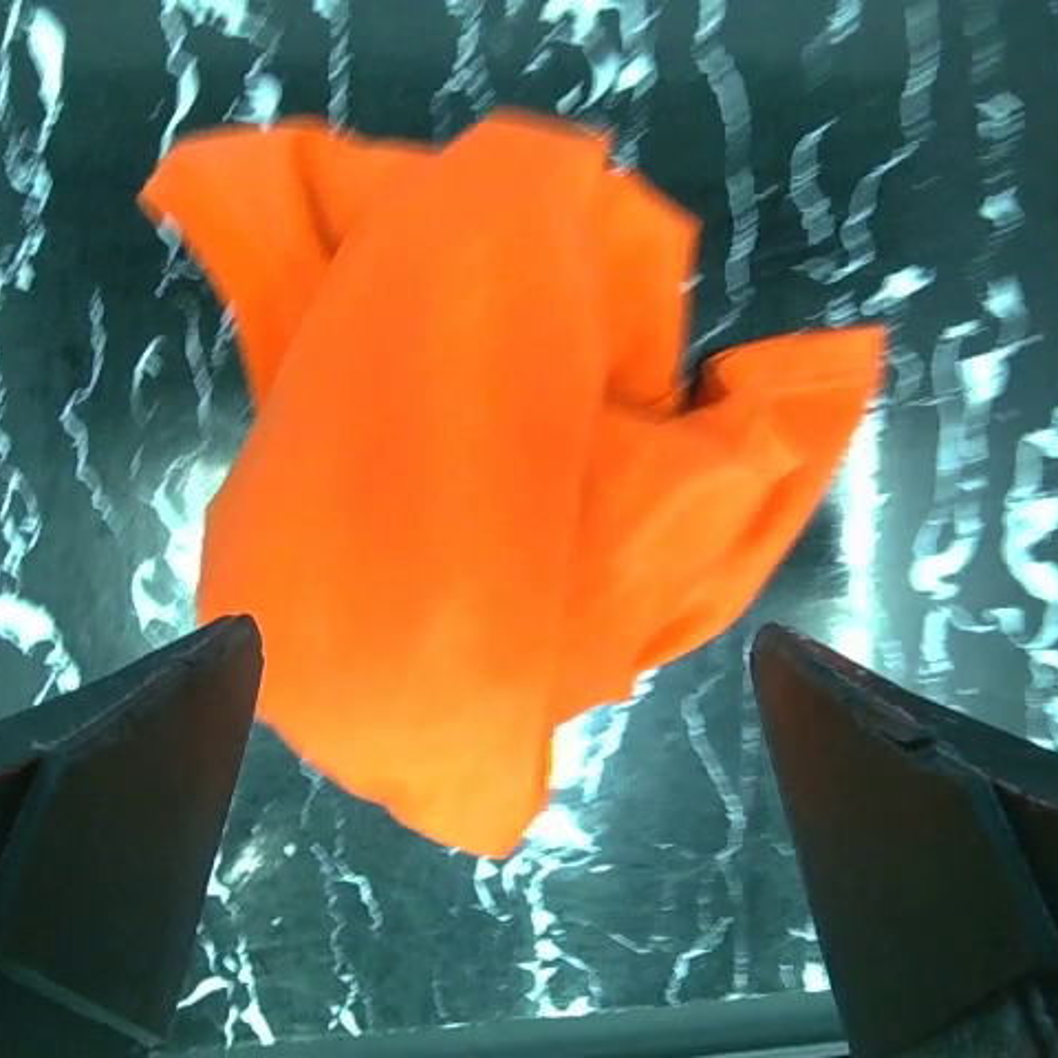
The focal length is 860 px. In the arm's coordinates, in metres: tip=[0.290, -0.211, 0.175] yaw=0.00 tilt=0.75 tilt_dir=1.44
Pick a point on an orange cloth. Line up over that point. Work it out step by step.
Orange cloth: at (481, 516)
Where the gripper would land: (474, 577)
Error right in the image ~ 0.002 m
Error up in the image ~ 0.015 m
Image right, in the arm's axes = (cos(yaw), sin(yaw)) = (cos(0.00), sin(0.00)) = (1.000, 0.000)
Image up, in the arm's axes = (-sin(yaw), cos(yaw)) = (0.000, 1.000)
Move = error right * image right + error up * image up = 0.002 * (1.000, 0.000) + 0.015 * (0.000, 1.000) = (0.002, 0.015) m
Target = tip + move = (0.290, -0.211) + (0.002, 0.015) = (0.292, -0.196) m
Length of the move = sqrt(0.002**2 + 0.015**2) = 0.015 m
Lined up to begin with (within 0.02 m)? 0.015 < 0.02, so yes
